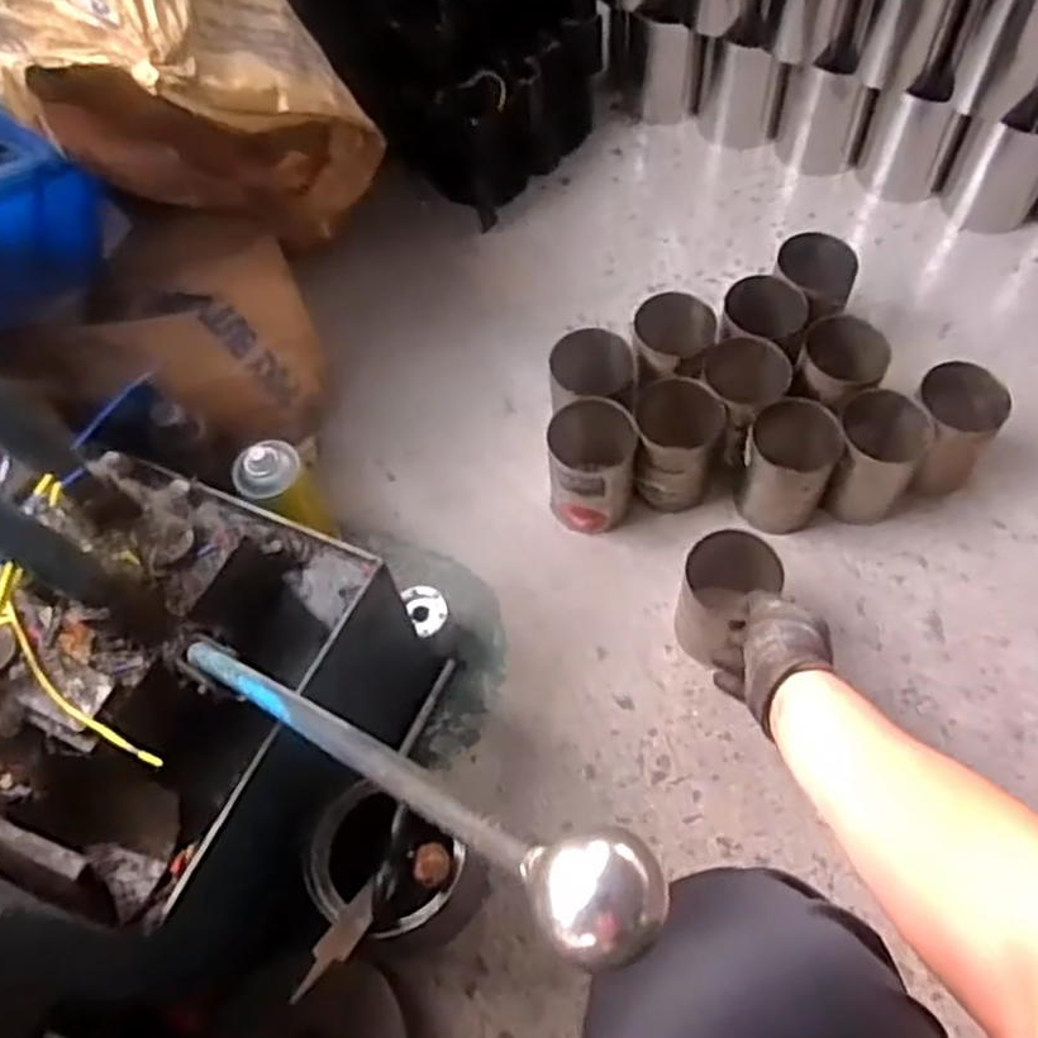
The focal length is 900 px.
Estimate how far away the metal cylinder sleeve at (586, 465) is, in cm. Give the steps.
Edge pixels: (591, 397), (591, 535)
Actual size ≈ 14.5 cm
Size in the image = 535 - 397 = 138 px
Distance = focal length × actual size / size in the image = 900 × 14.5 / 138 = 94.6 cm
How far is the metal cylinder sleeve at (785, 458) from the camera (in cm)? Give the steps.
Edge pixels: (791, 397), (791, 534)
Actual size ≈ 14.5 cm
Size in the image = 534 - 397 = 137 px
Distance = focal length × actual size / size in the image = 900 × 14.5 / 137 = 95.3 cm
